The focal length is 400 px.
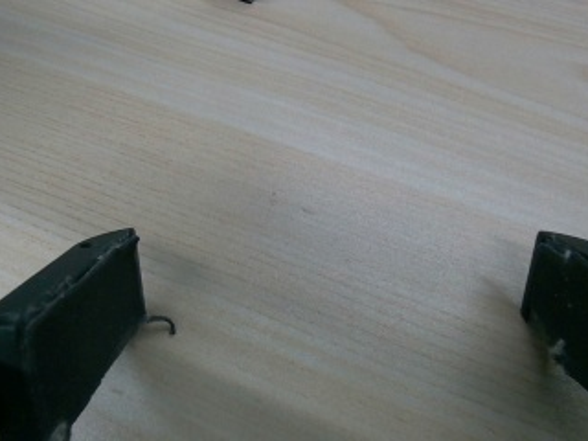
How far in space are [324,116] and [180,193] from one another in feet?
0.169

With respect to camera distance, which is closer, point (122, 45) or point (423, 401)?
point (423, 401)

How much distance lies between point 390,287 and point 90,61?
0.414 ft

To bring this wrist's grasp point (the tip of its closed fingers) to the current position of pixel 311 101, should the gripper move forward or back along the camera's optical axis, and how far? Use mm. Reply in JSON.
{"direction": "forward", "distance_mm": 19}

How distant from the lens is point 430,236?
11.1cm

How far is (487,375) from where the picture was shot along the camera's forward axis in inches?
3.74

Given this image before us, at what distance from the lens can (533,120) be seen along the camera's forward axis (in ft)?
0.421

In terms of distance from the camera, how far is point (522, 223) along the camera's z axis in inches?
4.43

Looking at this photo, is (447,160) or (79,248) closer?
(79,248)

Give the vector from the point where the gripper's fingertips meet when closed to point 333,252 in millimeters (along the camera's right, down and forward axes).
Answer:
(2, 0, -4)

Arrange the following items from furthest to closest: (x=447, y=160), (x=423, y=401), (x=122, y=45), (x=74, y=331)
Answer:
(x=122, y=45), (x=447, y=160), (x=423, y=401), (x=74, y=331)

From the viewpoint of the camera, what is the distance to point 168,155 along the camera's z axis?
122mm

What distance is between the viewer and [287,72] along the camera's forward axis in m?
0.137

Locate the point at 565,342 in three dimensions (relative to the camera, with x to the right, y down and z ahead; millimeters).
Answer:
(53, 24, 77)

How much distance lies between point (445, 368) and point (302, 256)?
0.045m

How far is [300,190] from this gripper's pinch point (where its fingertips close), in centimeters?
1.9

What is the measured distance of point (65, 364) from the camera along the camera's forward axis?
6.2 cm

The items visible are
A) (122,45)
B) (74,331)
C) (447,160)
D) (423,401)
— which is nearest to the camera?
(74,331)

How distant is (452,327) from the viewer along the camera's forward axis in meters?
0.100

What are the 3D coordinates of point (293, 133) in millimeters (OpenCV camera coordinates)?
(0, -28, 126)

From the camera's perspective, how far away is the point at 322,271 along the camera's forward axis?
0.349ft

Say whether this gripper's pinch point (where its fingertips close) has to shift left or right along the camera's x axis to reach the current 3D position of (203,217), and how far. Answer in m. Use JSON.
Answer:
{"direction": "left", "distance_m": 0.035}

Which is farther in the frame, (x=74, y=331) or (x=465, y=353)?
(x=465, y=353)

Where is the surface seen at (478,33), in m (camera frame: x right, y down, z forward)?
(0.068, -0.068, 0.145)

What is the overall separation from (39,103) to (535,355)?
0.538 feet

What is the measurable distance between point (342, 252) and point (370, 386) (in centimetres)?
3.4

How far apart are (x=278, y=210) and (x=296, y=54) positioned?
6.2 centimetres
